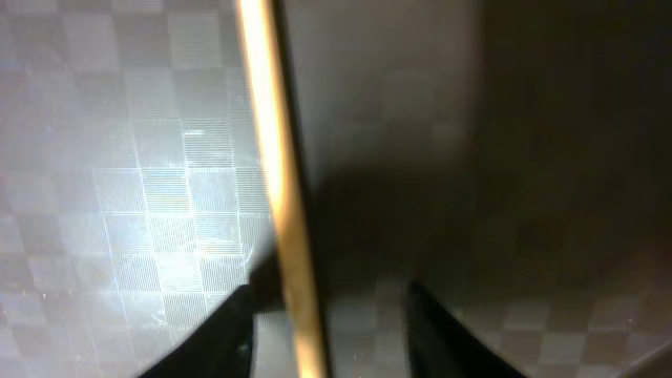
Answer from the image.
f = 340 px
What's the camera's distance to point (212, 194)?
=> 9.0 cm
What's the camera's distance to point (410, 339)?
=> 10.0 cm
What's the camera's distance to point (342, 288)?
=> 9.7 cm
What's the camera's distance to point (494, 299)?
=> 9.7 cm
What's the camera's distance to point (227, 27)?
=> 7.9 cm
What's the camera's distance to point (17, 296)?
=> 10.1 cm
